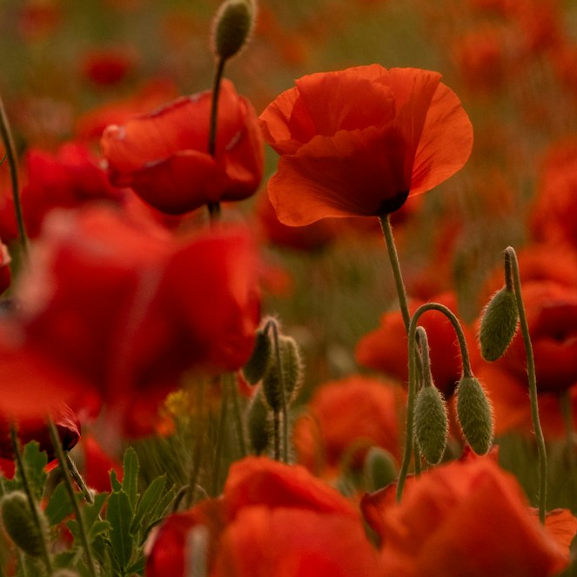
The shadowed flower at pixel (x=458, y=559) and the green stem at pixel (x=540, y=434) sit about 10.1 centimeters from each other.
